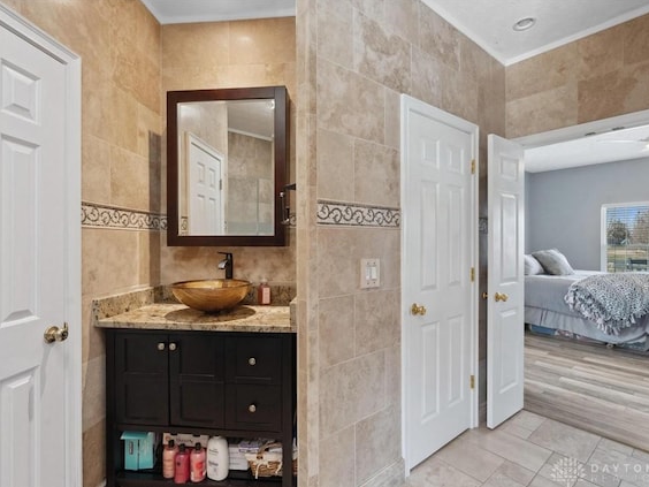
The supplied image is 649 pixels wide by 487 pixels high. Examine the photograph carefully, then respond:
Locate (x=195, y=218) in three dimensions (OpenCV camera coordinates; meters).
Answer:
(-0.85, -0.17, 2.13)

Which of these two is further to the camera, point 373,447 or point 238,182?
point 238,182

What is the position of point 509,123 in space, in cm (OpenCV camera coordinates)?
(148, -96, 273)

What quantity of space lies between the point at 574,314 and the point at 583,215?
3.46 metres

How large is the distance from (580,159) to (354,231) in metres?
6.61

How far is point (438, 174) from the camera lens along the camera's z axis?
2.08m

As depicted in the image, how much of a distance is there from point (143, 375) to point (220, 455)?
57cm

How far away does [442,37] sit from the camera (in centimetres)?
215

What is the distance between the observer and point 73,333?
58.8 inches

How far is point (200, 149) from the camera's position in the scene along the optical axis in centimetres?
214

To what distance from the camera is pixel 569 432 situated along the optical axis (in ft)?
7.83

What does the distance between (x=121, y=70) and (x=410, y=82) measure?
65.0 inches

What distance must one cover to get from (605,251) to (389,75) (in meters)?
7.06

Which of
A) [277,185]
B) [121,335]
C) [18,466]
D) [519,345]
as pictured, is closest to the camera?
[18,466]

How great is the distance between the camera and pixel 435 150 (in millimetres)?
2074

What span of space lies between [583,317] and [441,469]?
11.6 ft

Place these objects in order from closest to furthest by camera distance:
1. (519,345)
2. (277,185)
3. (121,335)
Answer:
(121,335) → (277,185) → (519,345)

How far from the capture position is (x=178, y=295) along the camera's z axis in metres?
1.77

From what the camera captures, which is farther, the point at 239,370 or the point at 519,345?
the point at 519,345

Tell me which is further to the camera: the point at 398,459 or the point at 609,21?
the point at 609,21

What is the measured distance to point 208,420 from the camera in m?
1.67

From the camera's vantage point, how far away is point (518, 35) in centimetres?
239

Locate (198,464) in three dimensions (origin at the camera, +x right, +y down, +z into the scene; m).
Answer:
(-0.66, 1.15, 1.69)
